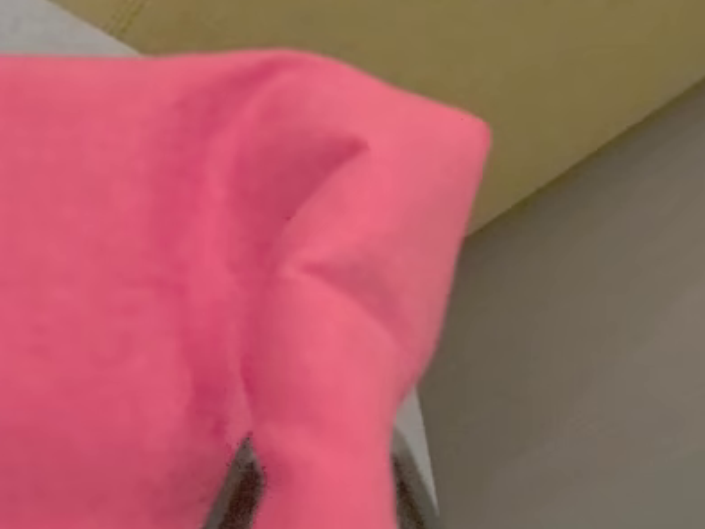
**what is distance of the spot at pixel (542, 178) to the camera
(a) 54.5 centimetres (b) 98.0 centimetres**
(a) 54.5 centimetres

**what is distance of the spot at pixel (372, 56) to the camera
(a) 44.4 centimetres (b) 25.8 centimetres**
(a) 44.4 centimetres

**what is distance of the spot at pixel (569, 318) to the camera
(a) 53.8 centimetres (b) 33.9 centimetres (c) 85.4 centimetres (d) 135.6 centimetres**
(a) 53.8 centimetres

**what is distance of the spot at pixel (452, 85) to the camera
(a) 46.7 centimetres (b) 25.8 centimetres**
(a) 46.7 centimetres

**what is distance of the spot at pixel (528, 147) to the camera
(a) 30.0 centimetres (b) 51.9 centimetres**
(b) 51.9 centimetres

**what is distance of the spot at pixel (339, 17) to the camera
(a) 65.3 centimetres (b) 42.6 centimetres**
(b) 42.6 centimetres

